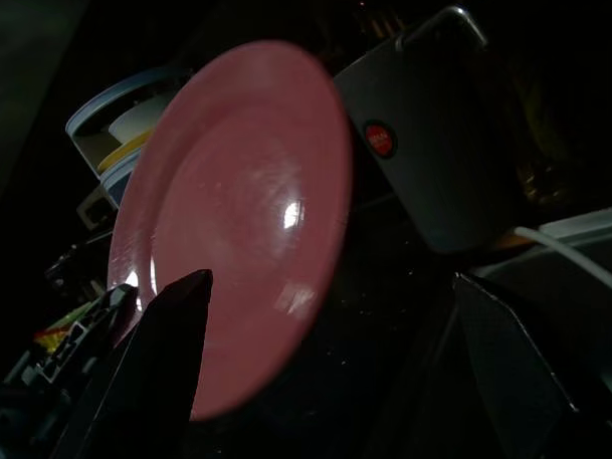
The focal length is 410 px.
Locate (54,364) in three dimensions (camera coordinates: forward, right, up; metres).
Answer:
(0.246, -0.154, -0.082)

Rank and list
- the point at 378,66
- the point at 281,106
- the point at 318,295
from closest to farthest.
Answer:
1. the point at 318,295
2. the point at 281,106
3. the point at 378,66

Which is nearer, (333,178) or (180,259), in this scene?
(333,178)

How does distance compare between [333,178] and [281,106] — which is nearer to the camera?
[333,178]

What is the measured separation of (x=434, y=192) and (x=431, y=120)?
7.7 centimetres

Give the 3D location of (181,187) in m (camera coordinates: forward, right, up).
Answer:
(0.290, -0.090, 0.031)

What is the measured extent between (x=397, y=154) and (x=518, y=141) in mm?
133

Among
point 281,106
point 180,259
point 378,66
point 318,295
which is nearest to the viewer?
point 318,295

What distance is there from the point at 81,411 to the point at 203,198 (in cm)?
21.3

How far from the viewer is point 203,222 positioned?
260 millimetres

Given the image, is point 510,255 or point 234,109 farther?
point 510,255

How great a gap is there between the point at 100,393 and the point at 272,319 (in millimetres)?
127

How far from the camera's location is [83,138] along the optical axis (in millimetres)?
626

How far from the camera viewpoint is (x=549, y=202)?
45.2cm

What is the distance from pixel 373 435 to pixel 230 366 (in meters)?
0.172

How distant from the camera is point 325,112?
0.189 m

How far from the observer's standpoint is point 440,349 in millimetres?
391

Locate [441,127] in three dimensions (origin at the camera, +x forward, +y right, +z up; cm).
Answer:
(41.4, 13.8, 10.5)

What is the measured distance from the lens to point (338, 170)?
0.179 metres

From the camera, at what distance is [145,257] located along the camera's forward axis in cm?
30.1

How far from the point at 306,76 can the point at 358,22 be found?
0.403m

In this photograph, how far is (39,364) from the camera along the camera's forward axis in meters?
0.245

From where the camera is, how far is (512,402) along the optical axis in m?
0.079
